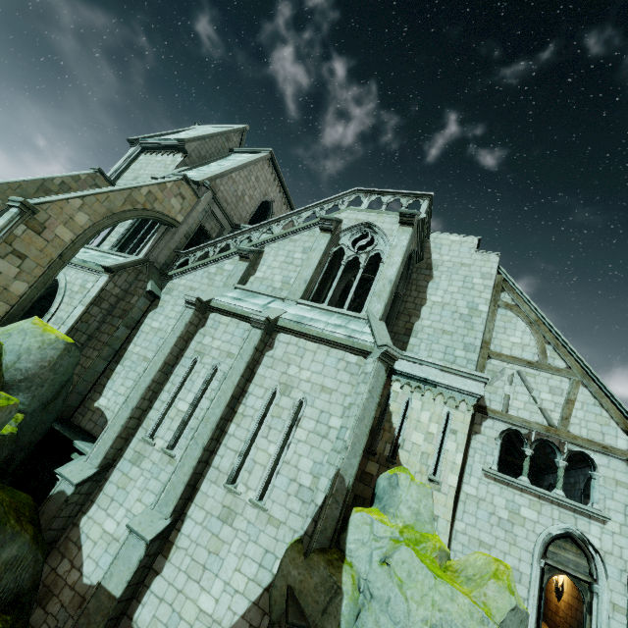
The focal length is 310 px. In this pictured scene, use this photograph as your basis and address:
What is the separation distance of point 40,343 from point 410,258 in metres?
14.3

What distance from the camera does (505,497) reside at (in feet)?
34.4

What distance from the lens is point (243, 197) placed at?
2030 cm

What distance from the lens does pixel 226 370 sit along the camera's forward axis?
35.3 feet

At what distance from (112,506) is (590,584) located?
558 inches

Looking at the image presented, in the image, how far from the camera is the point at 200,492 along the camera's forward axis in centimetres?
897

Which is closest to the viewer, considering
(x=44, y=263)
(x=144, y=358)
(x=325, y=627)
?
(x=325, y=627)

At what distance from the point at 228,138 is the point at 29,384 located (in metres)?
19.5

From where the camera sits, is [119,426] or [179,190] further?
[179,190]

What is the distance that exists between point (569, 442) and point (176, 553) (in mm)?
12763

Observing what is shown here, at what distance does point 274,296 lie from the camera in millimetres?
12578

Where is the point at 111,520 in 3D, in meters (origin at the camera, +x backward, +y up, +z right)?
(-9.06, -5.96, -5.85)

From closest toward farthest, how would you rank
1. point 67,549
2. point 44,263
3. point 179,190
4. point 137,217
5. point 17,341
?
point 67,549, point 17,341, point 44,263, point 137,217, point 179,190

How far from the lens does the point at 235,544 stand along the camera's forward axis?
809 centimetres

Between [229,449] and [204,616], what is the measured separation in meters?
3.64

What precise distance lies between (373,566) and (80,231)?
575 inches

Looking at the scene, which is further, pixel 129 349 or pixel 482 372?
pixel 129 349

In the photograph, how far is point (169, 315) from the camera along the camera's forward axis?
14.1 metres

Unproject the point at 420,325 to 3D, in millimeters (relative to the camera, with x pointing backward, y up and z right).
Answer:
(-13609, -489, 4614)

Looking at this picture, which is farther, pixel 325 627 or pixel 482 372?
pixel 482 372

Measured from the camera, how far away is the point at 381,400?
477 inches

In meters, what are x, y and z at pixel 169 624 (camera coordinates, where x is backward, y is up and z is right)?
(-7.41, -7.33, -3.41)

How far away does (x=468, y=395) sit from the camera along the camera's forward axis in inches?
446
